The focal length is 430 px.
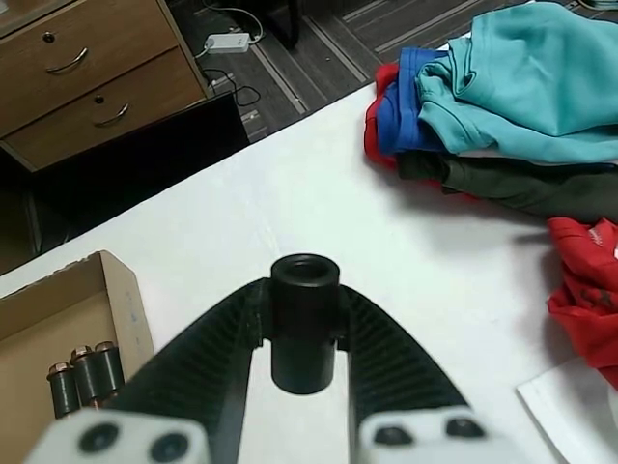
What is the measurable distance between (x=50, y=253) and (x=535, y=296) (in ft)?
1.501

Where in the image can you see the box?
(119, 290)

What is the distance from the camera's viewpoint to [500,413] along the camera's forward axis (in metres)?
0.303

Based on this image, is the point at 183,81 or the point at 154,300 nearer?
the point at 154,300

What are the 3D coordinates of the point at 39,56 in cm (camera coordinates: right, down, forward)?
(-61.8, -39.0, 96.5)

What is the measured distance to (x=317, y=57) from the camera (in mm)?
1568

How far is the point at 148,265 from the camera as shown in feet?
1.384

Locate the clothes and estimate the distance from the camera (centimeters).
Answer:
(501, 92), 34.1 centimeters

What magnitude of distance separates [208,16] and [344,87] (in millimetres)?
747

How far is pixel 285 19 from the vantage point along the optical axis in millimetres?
1703

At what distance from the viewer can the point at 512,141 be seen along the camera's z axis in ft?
1.032

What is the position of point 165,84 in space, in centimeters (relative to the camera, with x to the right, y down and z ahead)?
(-40.7, -39.5, 117.1)

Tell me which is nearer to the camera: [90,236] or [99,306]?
[99,306]

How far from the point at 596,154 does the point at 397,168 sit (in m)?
0.151

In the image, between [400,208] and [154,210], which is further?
[154,210]

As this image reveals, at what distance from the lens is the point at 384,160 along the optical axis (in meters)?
0.411

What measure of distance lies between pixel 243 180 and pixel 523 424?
32.2 centimetres

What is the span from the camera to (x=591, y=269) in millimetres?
287

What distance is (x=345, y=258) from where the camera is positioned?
38.4 cm
